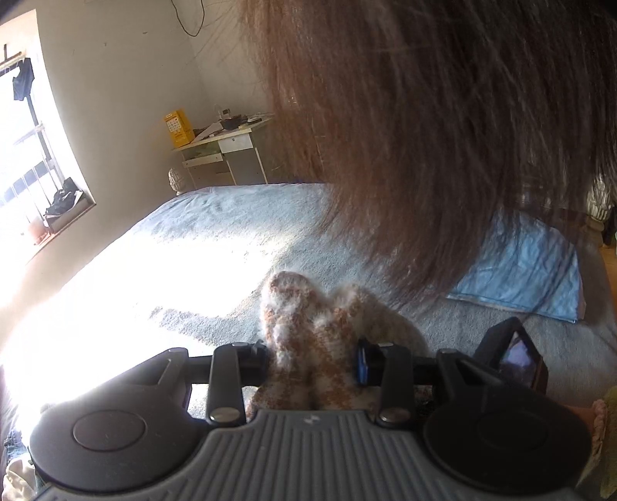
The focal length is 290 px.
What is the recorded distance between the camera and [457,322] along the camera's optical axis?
42.4cm

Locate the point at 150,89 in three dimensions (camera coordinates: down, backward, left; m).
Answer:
(-1.402, -1.716, 1.286)

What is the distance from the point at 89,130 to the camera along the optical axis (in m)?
1.406

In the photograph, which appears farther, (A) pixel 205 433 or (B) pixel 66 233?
(B) pixel 66 233

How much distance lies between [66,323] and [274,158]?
5.229 feet

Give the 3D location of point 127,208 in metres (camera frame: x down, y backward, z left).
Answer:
(-0.412, -1.768, 1.341)

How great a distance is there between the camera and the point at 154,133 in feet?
6.054

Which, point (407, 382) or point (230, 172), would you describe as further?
point (230, 172)

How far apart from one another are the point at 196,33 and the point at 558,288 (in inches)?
115.18

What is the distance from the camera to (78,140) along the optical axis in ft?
4.446

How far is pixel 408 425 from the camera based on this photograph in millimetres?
59

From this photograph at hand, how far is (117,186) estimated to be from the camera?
168.5 centimetres

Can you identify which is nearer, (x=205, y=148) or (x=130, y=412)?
(x=130, y=412)

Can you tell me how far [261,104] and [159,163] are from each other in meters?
0.931

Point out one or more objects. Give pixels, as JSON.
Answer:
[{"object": "bed", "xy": [216, 227]}]

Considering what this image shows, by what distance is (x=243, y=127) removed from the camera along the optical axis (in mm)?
1680

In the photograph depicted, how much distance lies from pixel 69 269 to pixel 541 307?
2242mm

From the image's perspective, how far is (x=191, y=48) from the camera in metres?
1.900
